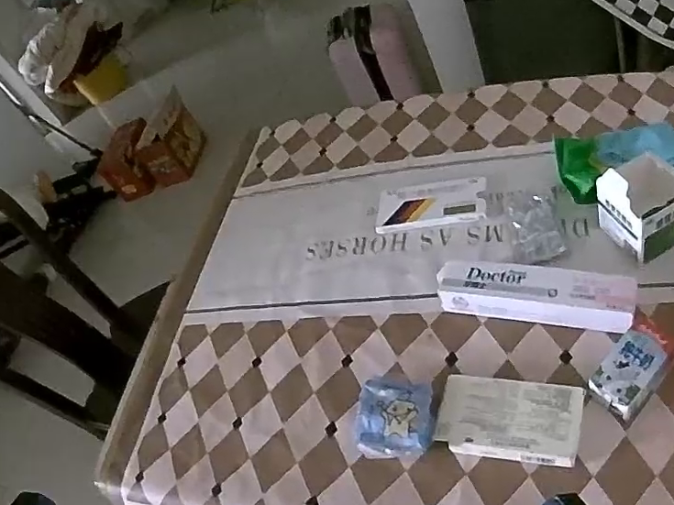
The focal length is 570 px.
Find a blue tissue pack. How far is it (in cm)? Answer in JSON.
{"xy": [395, 417], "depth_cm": 52.2}
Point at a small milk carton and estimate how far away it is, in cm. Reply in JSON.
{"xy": [634, 369], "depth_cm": 44.6}
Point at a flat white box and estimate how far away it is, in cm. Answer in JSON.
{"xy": [514, 422], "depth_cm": 48.8}
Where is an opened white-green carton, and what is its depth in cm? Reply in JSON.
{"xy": [643, 214], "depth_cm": 47.4}
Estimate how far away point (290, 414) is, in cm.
61.6
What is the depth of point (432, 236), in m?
0.668
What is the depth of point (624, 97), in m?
0.656
